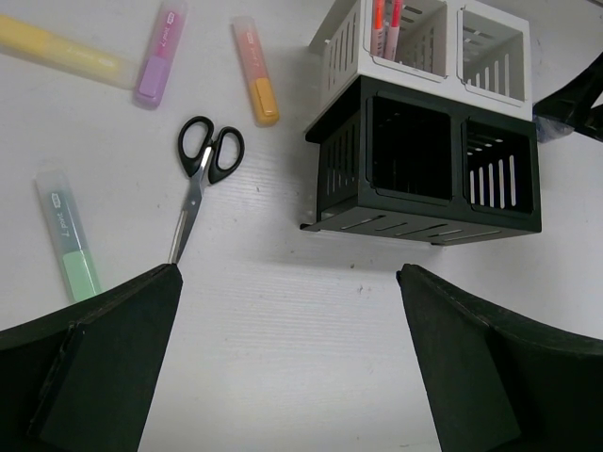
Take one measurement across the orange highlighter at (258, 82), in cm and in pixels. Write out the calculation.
Real size ≈ 12.3 cm
Endpoints: (242, 17), (270, 125)
Apparent size = √((270 − 242)² + (125 − 17)²) = 112 px
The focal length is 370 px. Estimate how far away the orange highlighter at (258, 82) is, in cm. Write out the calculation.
Distance = focal length × real size / apparent size = 370 × 12.3 / 112 = 40.6 cm
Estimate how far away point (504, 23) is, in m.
0.35
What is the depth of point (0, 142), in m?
0.31
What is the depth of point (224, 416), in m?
0.34
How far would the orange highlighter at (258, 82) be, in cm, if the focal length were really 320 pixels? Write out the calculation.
Distance = focal length × real size / apparent size = 320 × 12.3 / 112 = 35.1 cm
